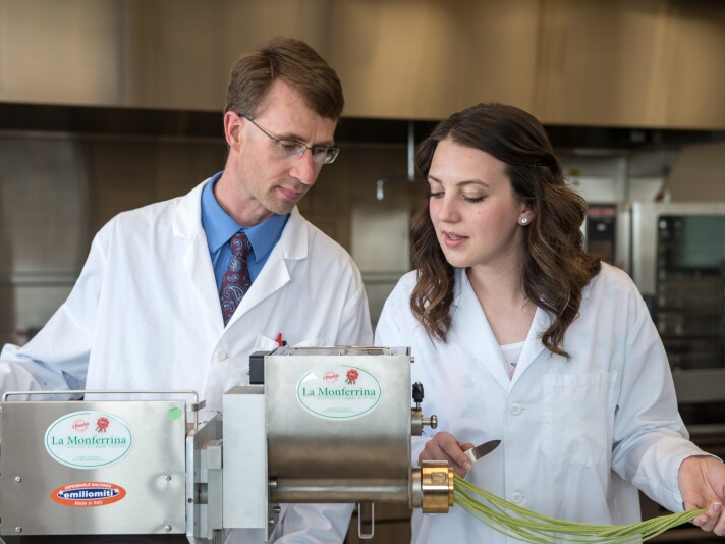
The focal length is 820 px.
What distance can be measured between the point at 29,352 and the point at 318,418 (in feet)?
3.11

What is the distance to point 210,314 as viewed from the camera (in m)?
1.75

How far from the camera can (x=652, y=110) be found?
394cm

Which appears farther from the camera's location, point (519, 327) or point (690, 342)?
point (690, 342)

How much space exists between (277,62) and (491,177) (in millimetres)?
519

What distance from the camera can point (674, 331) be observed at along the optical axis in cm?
379

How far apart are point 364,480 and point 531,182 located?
0.79 metres

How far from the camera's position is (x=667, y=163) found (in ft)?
14.7

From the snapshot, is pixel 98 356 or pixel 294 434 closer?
pixel 294 434

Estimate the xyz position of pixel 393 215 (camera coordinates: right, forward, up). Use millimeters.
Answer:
(161, 4273, 293)

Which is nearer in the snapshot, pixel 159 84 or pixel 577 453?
pixel 577 453

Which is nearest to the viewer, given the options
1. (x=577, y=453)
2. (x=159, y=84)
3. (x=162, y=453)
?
(x=162, y=453)

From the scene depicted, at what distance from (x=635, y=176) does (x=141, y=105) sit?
268cm

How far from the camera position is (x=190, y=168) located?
4.10 m

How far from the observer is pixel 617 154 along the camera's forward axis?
15.0 ft

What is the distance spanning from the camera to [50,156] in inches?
156

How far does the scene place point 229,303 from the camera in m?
1.79

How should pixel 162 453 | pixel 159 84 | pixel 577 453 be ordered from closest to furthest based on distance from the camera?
1. pixel 162 453
2. pixel 577 453
3. pixel 159 84

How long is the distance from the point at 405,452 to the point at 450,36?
9.70 ft

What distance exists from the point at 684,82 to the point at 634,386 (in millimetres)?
2791

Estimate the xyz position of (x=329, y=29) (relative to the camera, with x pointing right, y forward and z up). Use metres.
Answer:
(-0.14, 3.58, 1.06)

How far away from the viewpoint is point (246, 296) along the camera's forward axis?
5.75 feet

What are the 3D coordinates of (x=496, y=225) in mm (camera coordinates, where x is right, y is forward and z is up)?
(260, 1598, 90)
